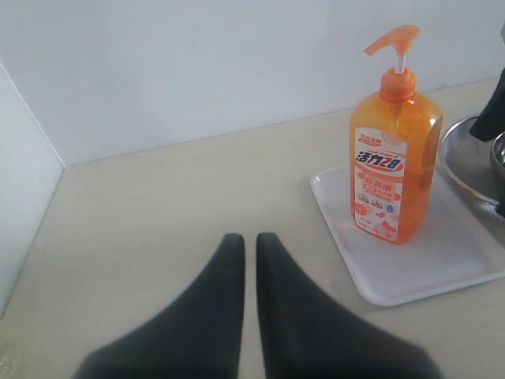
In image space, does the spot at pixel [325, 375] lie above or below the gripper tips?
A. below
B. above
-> A.
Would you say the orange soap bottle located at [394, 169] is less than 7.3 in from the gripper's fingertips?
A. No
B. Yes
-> A.
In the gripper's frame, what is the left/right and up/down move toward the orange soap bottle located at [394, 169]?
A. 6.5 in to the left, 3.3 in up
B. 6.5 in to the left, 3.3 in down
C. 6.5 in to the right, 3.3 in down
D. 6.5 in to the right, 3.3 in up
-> C.
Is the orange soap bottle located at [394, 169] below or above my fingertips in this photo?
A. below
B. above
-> B.
